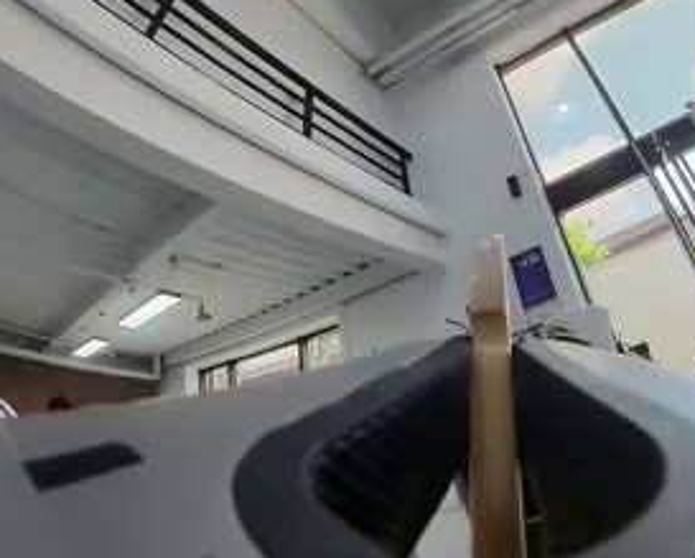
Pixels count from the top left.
> Estimate the distance from the camera to point (472, 54).
3.68m
> Camera-to-point (423, 126) range?
3.98m
> does the camera sit more than 5m from point (546, 192)
Write 1 for yes and 0 for no.
0
> I want to know how far point (602, 296) is from the camera.
2.65m
> Report the depth value at point (283, 357).
5.34m
